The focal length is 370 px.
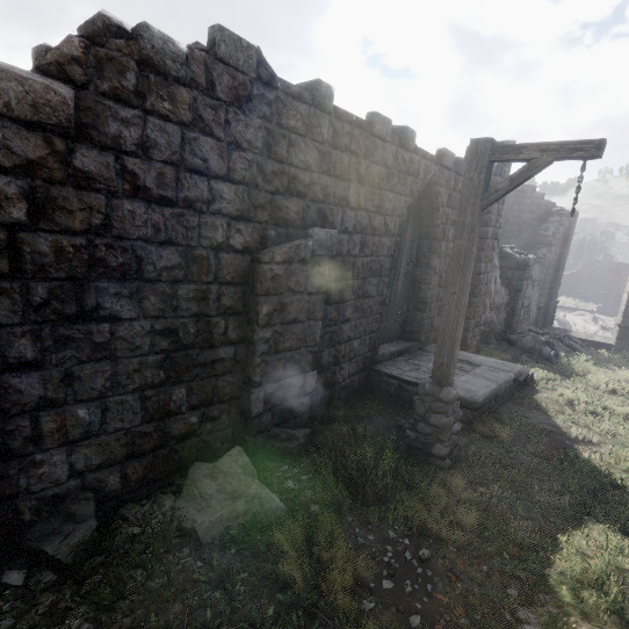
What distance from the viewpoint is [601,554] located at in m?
3.86

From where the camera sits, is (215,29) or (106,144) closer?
(106,144)

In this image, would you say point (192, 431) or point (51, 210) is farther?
point (192, 431)

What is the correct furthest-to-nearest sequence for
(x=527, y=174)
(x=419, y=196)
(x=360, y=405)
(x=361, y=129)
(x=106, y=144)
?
1. (x=419, y=196)
2. (x=360, y=405)
3. (x=361, y=129)
4. (x=527, y=174)
5. (x=106, y=144)

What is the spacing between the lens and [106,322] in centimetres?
377

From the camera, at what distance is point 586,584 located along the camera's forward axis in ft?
12.1

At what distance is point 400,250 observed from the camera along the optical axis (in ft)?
28.8

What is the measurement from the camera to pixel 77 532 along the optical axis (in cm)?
359

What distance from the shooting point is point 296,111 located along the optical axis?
509 cm

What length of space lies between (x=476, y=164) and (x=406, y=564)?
5.04 metres

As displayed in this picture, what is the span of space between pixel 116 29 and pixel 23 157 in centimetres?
158

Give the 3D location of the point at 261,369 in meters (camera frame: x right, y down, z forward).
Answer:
(-0.75, 0.79, 5.25)

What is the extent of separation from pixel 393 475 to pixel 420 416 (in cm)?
130

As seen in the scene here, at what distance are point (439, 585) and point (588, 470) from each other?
13.4 ft

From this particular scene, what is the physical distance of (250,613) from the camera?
10.5ft

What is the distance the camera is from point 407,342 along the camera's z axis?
975 cm

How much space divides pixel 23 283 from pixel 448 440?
568cm

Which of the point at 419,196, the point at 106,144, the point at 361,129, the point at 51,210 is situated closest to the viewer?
the point at 51,210

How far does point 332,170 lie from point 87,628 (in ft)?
19.6

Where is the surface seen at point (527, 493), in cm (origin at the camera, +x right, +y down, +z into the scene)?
(308, 260, 530)

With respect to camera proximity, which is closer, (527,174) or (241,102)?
(241,102)

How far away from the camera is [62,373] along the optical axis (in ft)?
11.7

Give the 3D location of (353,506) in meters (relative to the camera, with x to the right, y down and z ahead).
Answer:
(0.48, 2.37, 4.51)
